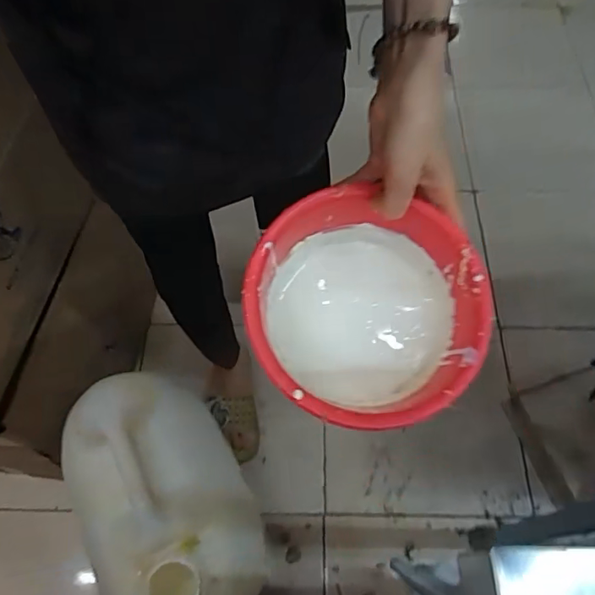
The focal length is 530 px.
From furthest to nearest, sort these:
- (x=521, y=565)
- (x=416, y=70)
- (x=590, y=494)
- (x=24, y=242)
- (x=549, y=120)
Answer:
(x=549, y=120), (x=590, y=494), (x=24, y=242), (x=416, y=70), (x=521, y=565)

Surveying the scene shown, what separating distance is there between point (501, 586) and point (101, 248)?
2.756ft

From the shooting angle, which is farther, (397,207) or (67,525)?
(67,525)

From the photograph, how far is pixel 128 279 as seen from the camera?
1.04 meters

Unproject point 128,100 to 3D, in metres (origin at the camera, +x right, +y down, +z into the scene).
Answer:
(-0.166, -0.192, 0.517)

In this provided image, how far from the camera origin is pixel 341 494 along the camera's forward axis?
1.04 meters

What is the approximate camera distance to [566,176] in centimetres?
159.2

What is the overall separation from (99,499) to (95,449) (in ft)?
0.20

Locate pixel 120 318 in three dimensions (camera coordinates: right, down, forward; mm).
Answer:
(-343, 40, 1022)

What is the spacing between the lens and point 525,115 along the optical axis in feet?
5.65

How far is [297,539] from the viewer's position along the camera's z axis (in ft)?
3.26

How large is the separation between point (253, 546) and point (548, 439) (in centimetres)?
69.1

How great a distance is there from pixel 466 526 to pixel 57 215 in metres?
0.91

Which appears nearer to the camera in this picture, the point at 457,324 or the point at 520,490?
the point at 457,324

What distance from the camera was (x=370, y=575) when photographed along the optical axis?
97.4 centimetres

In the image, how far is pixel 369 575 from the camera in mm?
974

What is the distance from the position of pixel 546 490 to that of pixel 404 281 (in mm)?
774

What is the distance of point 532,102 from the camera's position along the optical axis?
1708mm

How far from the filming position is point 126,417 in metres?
0.66

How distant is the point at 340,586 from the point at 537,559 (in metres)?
0.77

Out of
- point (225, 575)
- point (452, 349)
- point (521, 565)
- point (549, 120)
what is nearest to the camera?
point (521, 565)

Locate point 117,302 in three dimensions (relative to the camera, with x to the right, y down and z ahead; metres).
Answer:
(-0.344, 0.010, 1.006)

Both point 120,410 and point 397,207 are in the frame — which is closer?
point 397,207
